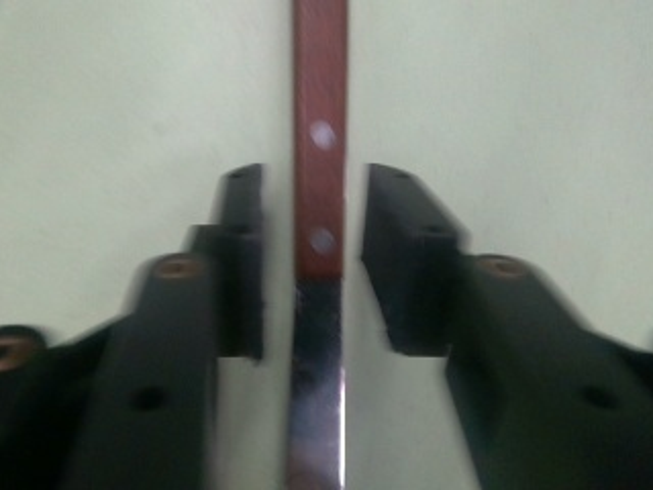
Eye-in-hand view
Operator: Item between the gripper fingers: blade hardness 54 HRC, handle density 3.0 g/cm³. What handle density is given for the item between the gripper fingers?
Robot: The handle density is given as 3.0 g/cm³.
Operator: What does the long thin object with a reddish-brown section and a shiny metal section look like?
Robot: A knife
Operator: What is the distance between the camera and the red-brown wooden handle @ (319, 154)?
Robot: 11.2 centimeters.
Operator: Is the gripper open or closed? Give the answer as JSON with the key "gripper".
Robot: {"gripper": "open"}
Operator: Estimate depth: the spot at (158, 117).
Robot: 11.7 centimeters.
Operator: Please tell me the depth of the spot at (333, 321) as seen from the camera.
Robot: 11.1 centimeters.
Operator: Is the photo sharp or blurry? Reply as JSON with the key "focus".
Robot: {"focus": "blurry"}
